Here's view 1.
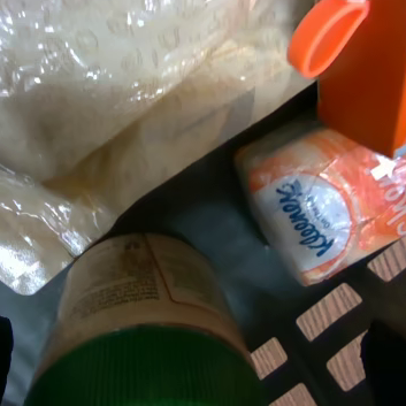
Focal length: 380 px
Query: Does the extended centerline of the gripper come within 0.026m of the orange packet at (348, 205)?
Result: no
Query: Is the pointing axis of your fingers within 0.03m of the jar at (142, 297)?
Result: yes
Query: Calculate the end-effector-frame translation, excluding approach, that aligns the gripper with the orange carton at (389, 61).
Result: 0.047m right, 0.064m up
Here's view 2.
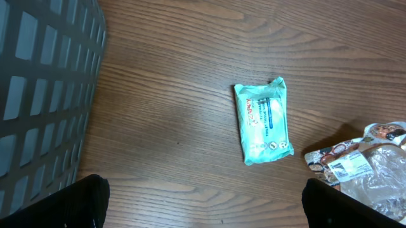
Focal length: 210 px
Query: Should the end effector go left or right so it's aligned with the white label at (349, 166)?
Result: right
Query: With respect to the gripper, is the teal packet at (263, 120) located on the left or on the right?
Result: right
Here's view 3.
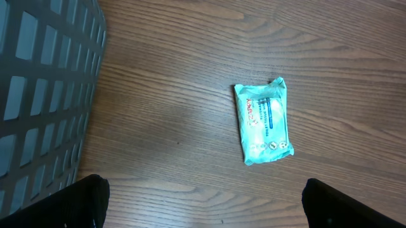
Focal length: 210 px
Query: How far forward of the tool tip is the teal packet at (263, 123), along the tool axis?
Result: roughly 0.201m
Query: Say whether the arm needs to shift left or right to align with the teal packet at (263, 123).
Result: right
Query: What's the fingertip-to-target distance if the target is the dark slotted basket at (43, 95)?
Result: roughly 0.138m
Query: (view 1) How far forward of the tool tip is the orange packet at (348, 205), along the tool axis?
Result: roughly 0.039m
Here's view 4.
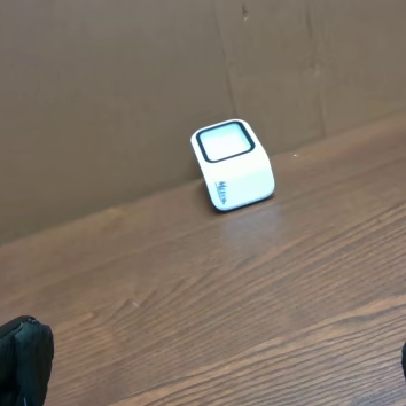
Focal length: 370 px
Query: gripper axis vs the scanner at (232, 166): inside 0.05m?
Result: no
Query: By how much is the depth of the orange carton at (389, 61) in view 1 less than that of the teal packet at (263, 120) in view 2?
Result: 0.225m
